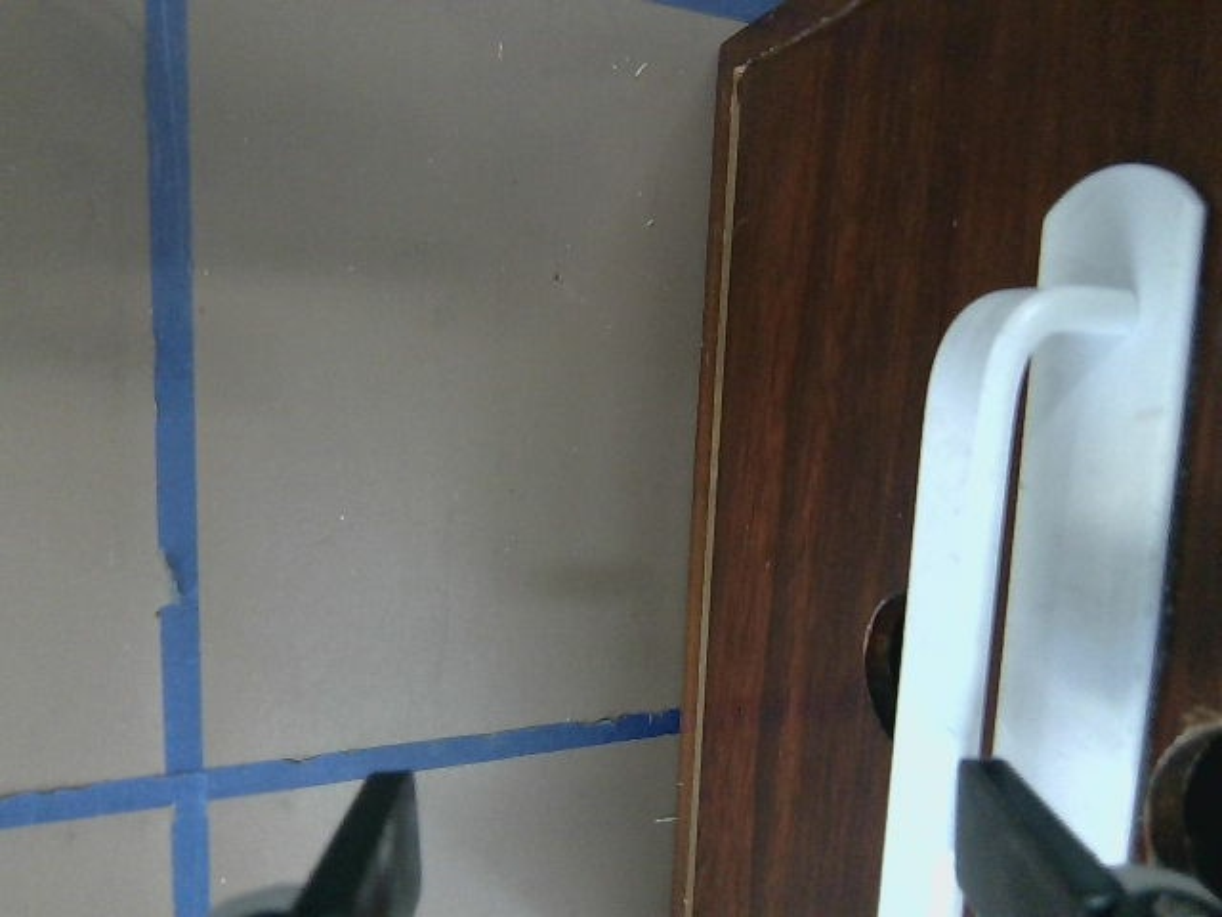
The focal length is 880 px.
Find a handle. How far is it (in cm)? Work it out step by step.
Position in the image: (1096, 339)
Opposite edges: (915, 530), (1164, 558)
Size in pixels = √((1164 − 915)² + (558 − 530)²) = 251 px
Physical size ≈ 3.9 cm
Distance from the camera = focal length × physical size / size in pixels = 880 × 3.9 / 251 = 13.7 cm
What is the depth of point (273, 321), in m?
0.247
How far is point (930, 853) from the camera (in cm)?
15.4
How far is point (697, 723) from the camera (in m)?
0.304
